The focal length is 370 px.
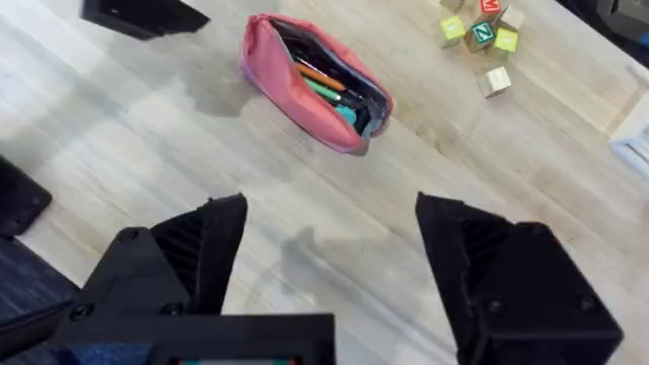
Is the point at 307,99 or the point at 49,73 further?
the point at 49,73

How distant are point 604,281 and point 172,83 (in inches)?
27.21

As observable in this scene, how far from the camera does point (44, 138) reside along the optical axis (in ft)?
1.687

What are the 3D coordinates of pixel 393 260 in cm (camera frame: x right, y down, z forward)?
(9.2, 11.7, 52.6)

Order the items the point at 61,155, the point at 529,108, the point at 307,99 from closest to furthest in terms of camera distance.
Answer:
the point at 307,99
the point at 61,155
the point at 529,108

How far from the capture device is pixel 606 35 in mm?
1503

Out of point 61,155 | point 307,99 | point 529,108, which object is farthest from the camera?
point 529,108

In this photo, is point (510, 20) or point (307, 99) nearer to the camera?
point (307, 99)

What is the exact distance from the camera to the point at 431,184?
0.542 meters

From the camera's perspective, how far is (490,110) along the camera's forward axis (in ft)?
1.838

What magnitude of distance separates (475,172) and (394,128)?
0.135 metres

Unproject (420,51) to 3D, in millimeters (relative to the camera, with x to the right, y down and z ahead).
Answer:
(139, -192, 564)

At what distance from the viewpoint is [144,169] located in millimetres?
518

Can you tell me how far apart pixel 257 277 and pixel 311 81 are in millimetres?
280

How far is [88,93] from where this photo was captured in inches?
20.65

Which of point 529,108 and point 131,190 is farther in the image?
point 529,108

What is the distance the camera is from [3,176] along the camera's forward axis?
495 mm

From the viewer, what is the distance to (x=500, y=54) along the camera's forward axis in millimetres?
571

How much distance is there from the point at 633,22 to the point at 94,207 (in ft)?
6.217

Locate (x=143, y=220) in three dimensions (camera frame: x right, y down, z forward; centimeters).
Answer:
(-25.6, 6.0, 51.2)

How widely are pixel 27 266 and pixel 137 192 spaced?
1.217m

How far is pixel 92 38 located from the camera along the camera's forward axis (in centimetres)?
53.4

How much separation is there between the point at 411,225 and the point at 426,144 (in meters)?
0.122
